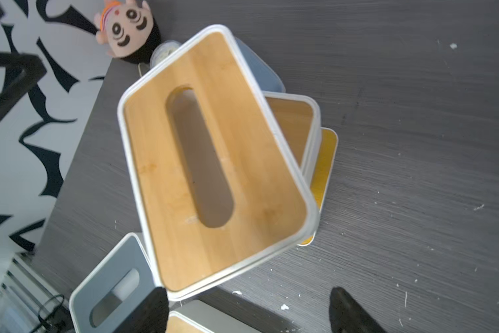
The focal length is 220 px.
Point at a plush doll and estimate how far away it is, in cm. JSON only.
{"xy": [128, 29], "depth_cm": 45.0}
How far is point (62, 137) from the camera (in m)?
0.564
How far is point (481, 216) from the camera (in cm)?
26.5
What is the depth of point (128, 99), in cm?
20.9
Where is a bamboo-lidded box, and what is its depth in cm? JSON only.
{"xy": [227, 206], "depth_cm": 15.5}
